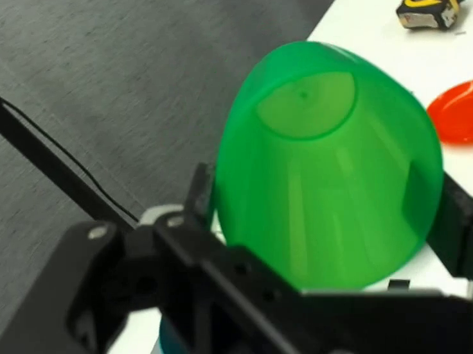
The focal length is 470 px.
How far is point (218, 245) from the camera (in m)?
0.103
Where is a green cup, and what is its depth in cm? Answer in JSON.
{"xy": [330, 172], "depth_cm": 18.7}
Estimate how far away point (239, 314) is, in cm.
8.3
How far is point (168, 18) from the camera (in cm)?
114.3
